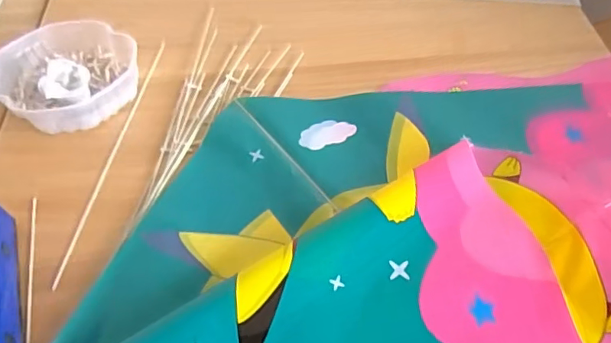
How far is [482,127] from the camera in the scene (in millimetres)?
612

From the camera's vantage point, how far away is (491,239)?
1.610ft

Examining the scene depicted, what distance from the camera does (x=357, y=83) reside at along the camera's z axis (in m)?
0.67

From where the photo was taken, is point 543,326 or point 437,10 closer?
point 543,326

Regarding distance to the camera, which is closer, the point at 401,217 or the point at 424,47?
the point at 401,217

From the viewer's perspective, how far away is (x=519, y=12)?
74.0cm

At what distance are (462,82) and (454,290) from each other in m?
0.30

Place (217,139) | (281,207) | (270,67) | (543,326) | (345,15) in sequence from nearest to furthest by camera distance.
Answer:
1. (543,326)
2. (281,207)
3. (217,139)
4. (270,67)
5. (345,15)

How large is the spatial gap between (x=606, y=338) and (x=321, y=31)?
0.53 metres

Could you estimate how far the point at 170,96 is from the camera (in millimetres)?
682

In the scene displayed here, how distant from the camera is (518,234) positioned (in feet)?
1.61

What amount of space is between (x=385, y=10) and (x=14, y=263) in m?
0.56

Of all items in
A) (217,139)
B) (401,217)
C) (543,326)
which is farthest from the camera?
(217,139)

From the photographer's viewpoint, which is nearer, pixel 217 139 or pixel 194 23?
pixel 217 139

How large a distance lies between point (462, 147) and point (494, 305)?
172mm

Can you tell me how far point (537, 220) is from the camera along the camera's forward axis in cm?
49.3

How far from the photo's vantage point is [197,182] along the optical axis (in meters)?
0.58

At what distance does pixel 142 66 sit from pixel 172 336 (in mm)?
393

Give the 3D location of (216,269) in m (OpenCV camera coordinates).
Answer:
(-0.082, 0.093, 0.514)

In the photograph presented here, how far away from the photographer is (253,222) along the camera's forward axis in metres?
0.54

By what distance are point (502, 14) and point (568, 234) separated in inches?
15.71

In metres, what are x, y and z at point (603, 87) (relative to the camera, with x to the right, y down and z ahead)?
(0.390, -0.110, 0.635)

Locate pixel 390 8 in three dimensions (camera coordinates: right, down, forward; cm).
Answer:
(12.9, -24.4, 77.5)
